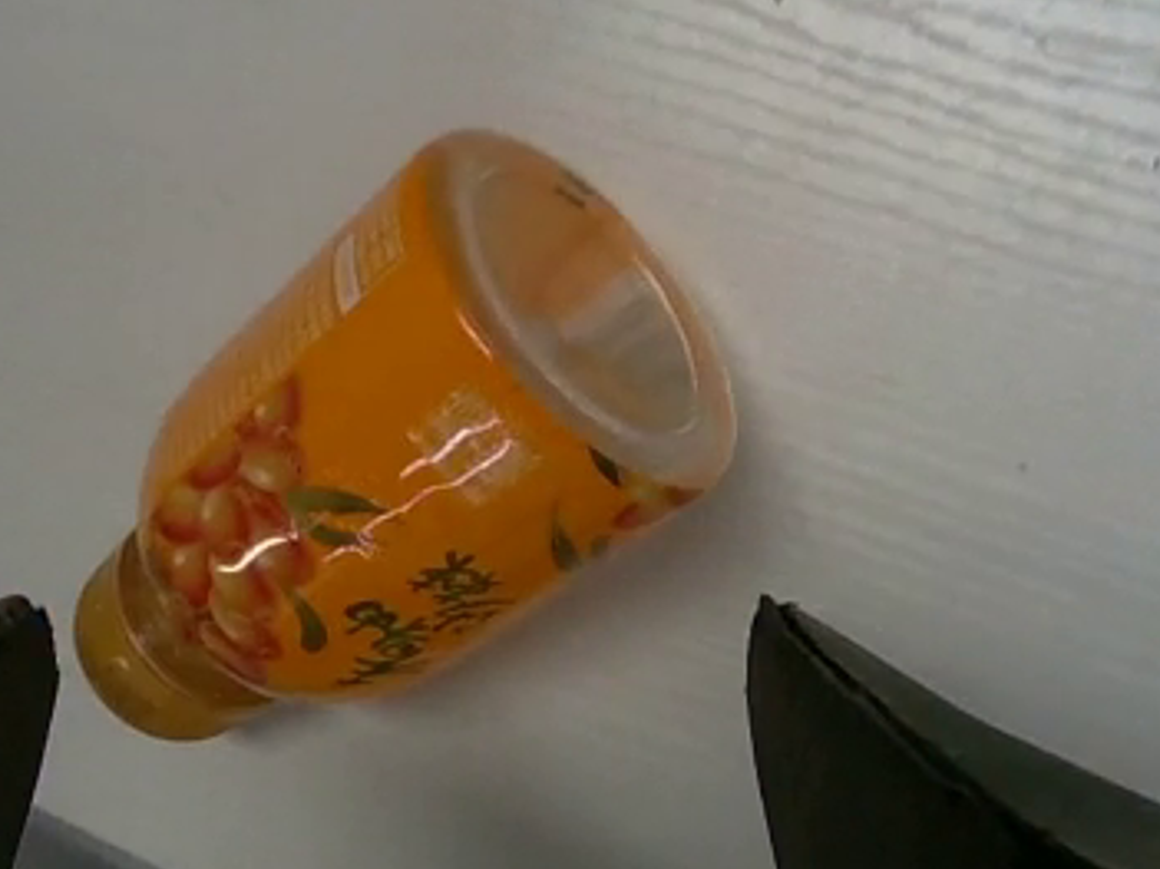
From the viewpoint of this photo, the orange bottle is 16.1 cm away.
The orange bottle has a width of 5.6 cm.
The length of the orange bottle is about 11.9 cm.
